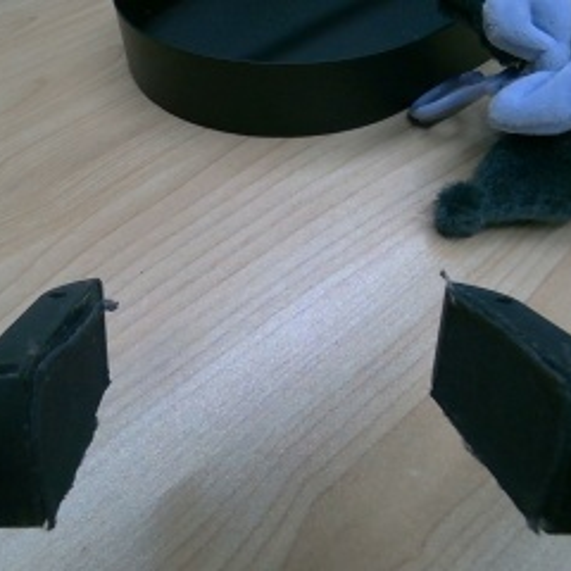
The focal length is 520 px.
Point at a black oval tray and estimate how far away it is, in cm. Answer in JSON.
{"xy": [267, 67], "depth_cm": 18.1}
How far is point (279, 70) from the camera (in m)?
0.181
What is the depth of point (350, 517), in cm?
11.7
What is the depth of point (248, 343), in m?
0.146
